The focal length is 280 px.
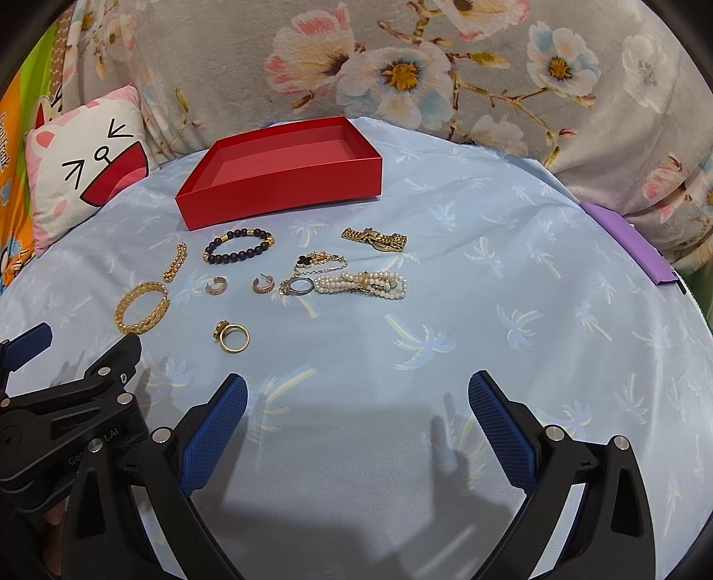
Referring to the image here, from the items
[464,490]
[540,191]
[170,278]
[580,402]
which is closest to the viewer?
[464,490]

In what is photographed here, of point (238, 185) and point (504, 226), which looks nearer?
point (238, 185)

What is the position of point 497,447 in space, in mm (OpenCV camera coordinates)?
(50, 53, 80)

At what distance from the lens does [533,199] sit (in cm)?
36.2

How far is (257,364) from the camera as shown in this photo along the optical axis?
0.524 ft

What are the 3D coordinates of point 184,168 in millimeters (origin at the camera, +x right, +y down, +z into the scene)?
(-355, -269, 434)

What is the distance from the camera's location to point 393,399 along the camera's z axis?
0.146m

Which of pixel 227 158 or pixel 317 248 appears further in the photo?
pixel 227 158

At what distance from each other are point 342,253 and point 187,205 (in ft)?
0.635

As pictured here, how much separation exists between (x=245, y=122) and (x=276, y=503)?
2.142ft

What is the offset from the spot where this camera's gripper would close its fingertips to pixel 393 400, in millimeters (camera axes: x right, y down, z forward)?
(19, 19, 17)

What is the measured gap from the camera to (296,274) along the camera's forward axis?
22.4 cm

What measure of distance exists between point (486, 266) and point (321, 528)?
0.783 ft

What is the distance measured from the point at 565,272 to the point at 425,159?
0.274m

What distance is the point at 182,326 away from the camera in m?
0.178

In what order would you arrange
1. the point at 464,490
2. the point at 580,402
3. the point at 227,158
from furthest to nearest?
1. the point at 227,158
2. the point at 580,402
3. the point at 464,490

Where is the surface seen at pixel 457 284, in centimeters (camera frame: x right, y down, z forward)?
(8.2, -1.3, 21.8)

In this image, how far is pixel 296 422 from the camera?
5.29 inches

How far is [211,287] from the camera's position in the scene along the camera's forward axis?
0.209 m

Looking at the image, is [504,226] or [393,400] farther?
[504,226]

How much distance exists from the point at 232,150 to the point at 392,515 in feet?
1.833

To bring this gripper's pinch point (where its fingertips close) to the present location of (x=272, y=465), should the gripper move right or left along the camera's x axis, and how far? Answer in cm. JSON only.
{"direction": "left", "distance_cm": 4.4}

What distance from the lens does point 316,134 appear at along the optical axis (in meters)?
0.444

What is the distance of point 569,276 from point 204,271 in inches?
14.78

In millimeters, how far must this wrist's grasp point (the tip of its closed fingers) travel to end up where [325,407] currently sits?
31

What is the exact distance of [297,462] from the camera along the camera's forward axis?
0.118 metres

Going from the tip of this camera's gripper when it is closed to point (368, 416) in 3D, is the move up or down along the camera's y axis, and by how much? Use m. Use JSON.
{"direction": "down", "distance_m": 0.025}
